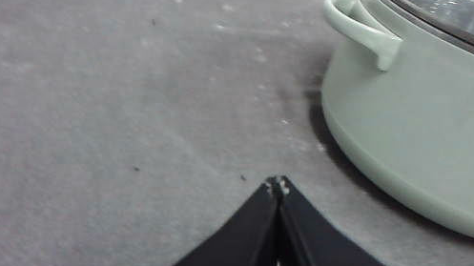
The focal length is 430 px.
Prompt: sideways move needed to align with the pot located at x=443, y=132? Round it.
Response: 10 centimeters right

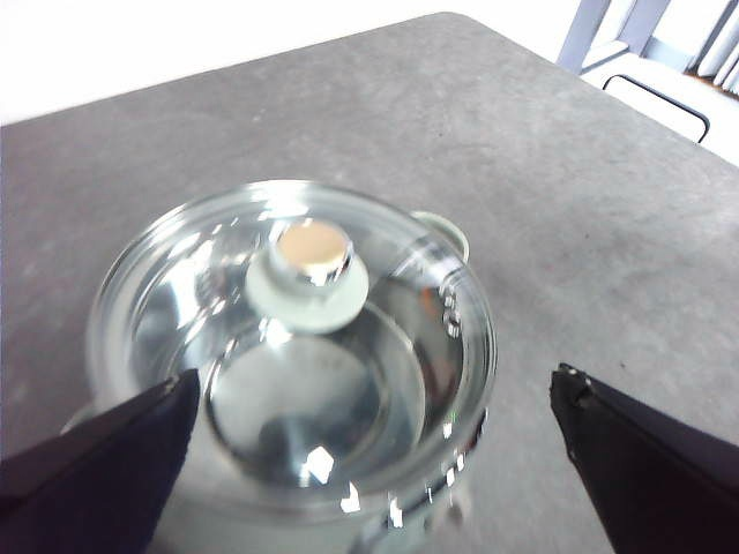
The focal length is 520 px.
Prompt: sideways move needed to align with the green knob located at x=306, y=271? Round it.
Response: 4 centimeters left

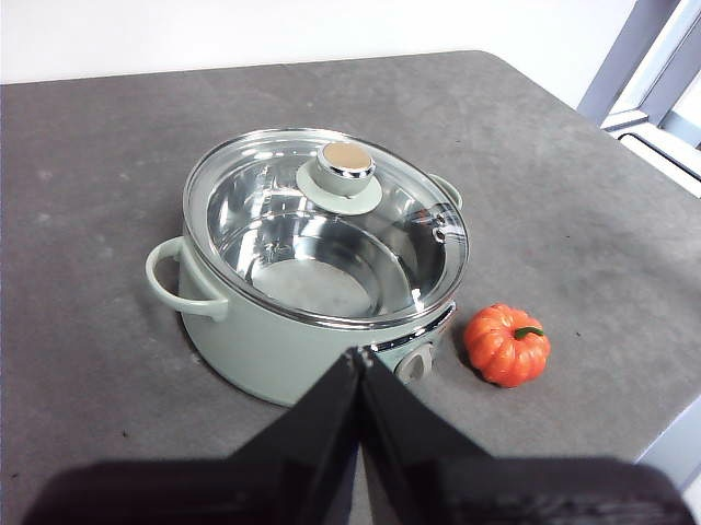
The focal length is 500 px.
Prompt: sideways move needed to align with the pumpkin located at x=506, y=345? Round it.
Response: 14 centimeters right

